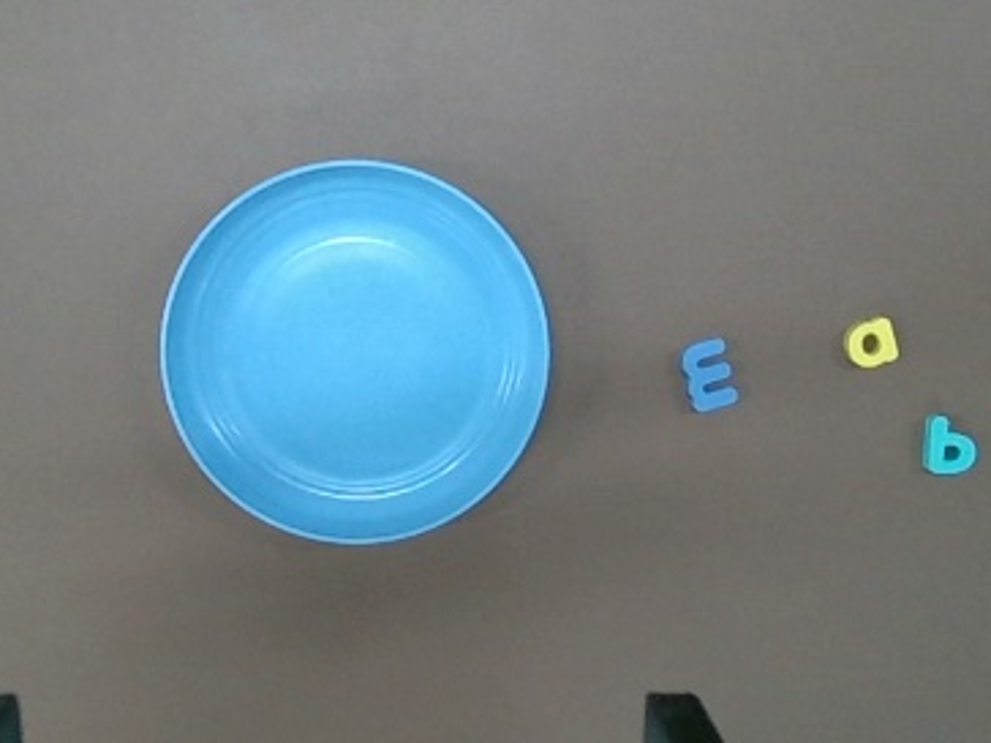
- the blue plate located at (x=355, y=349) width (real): 19.7 cm
